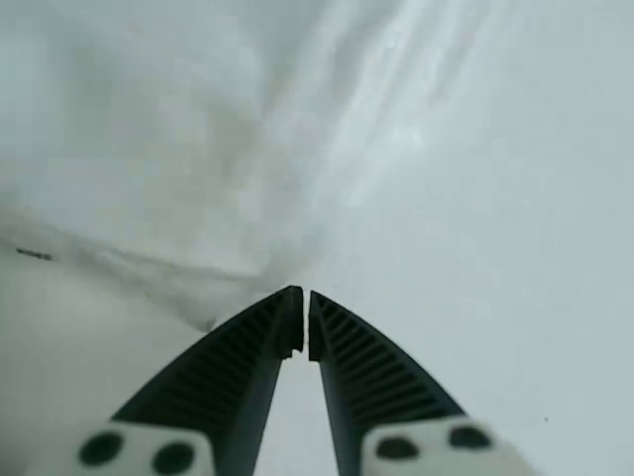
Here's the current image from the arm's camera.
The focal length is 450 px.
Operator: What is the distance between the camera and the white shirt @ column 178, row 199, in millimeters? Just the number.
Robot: 131
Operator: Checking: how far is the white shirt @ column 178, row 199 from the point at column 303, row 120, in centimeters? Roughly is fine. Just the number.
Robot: 4
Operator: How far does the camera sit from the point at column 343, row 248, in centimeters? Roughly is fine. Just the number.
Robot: 14
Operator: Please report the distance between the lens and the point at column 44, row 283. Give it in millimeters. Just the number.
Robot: 133
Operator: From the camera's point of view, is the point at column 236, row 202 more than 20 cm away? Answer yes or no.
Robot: No
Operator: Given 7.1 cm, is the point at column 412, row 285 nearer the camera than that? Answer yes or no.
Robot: No
